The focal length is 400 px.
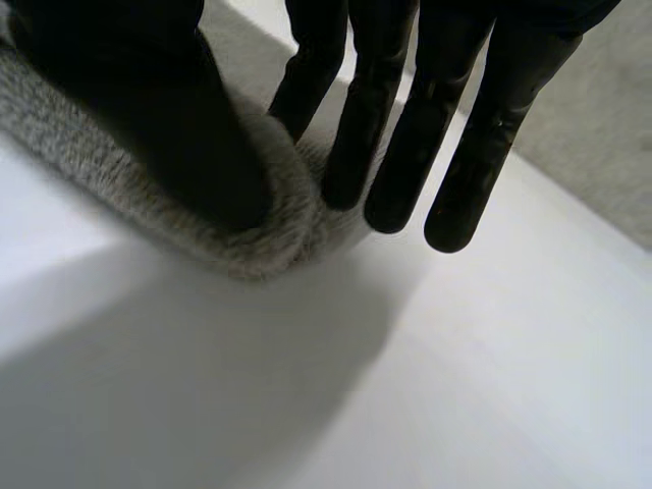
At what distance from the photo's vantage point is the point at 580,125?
564 mm

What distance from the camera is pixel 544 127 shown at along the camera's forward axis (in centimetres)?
58.7

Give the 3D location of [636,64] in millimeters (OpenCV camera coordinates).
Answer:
(405, -228, 514)

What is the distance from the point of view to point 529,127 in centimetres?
59.5

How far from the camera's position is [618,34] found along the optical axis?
1.683 ft

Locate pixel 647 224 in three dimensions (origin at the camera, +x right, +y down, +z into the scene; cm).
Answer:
(45.9, -2.3, 56.1)

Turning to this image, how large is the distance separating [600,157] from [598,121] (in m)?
0.050

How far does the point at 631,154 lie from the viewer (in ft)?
1.791

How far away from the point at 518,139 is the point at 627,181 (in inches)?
6.17

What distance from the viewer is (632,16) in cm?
50.2

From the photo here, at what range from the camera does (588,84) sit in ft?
1.786

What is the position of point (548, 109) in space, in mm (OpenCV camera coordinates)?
(328, -191, 577)

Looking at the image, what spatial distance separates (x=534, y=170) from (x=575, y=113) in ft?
0.333

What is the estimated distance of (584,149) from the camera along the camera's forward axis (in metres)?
0.570

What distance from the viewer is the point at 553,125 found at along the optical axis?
58.0cm
